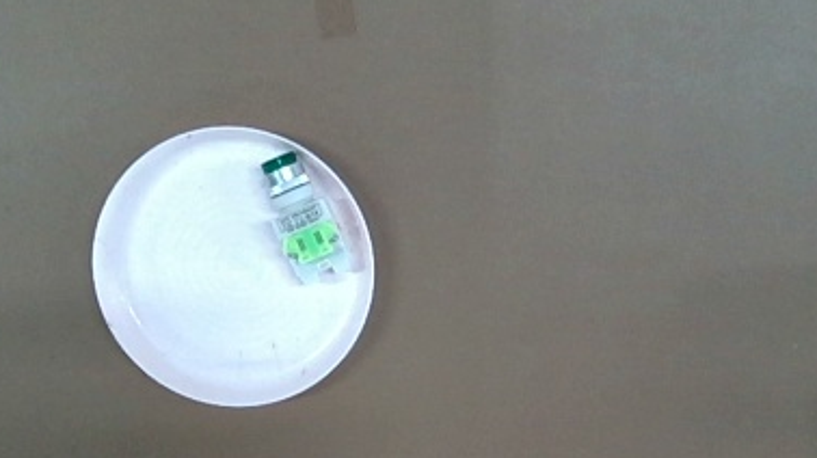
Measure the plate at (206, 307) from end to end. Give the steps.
Real size ~ 18.4 cm
Opposite edges: (94, 265), (372, 265)
Size in the image = 372 - 94 = 278 px
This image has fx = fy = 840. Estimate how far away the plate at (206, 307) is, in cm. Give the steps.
Distance from the camera = focal length * real size / size in the image = 840 * 18.4 / 278 = 55.6 cm
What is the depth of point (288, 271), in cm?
55.9
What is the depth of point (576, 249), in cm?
55.6
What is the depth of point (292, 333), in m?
0.567
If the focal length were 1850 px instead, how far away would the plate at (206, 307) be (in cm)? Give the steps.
Distance from the camera = focal length * real size / size in the image = 1850 * 18.4 / 278 = 122.4 cm
